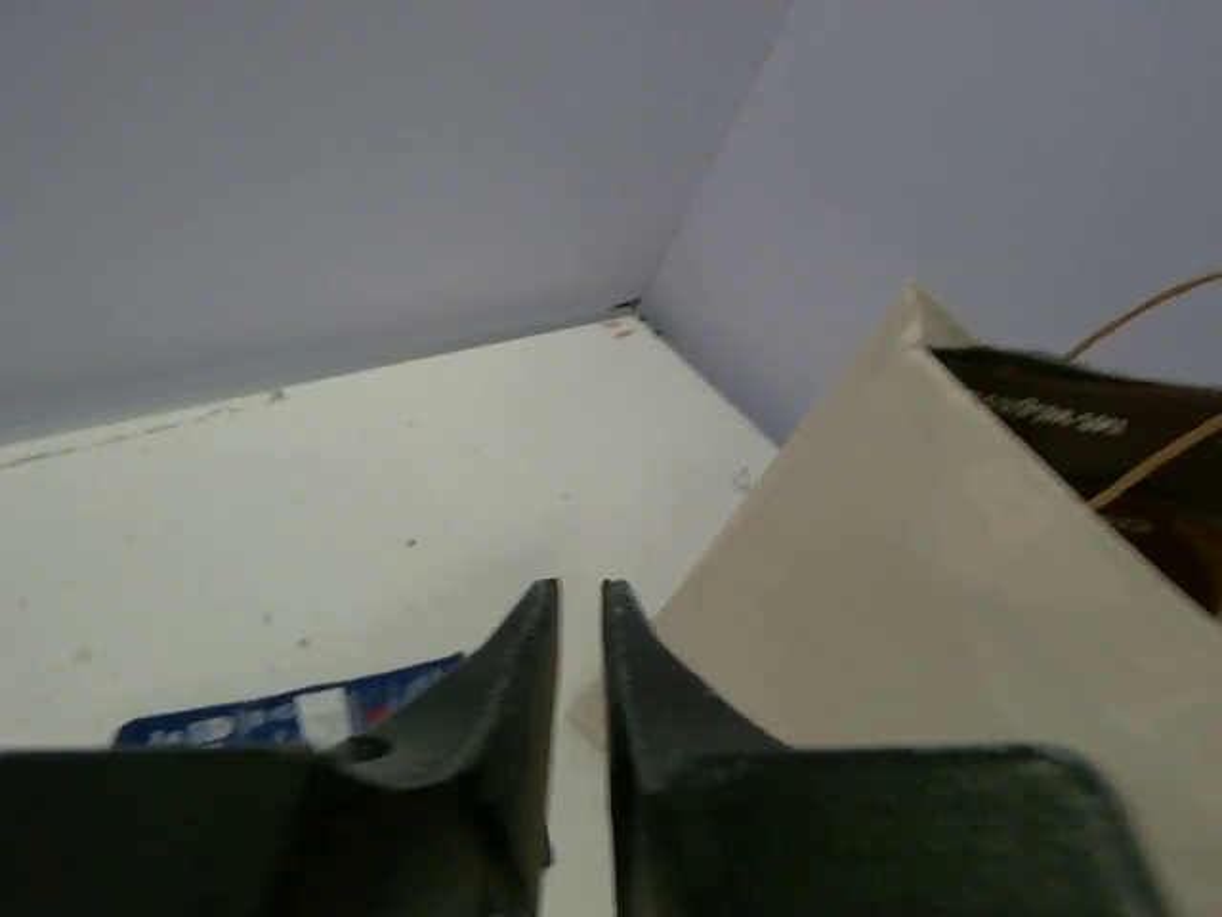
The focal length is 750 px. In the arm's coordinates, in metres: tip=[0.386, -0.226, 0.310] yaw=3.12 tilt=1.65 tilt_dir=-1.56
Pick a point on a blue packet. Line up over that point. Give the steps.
Blue packet: pixel (289, 719)
Going straight down, the gripper lands: below the picture
Error right in the picture ≈ -0.062 m
Error up in the picture ≈ 0.111 m
Picture right, in the arm's axes = (cos(yaw), sin(yaw)) = (cos(3.12), sin(3.12)) = (-1.000, 0.022)
Picture up, in the arm's axes = (-sin(yaw), cos(yaw)) = (-0.022, -1.000)
Move = error right × picture right + error up × picture up = -0.062 × (-1.000, 0.022) + 0.111 × (-0.022, -1.000) = (0.060, -0.112) m
New position = tip + move = (0.386, -0.226) + (0.060, -0.112) = (0.446, -0.338) m
Distance to move = √(0.060² + (-0.112)²) = 0.127 m
Lined up before the move (within 0.02 m)? 0.127 ≥ 0.02, so no
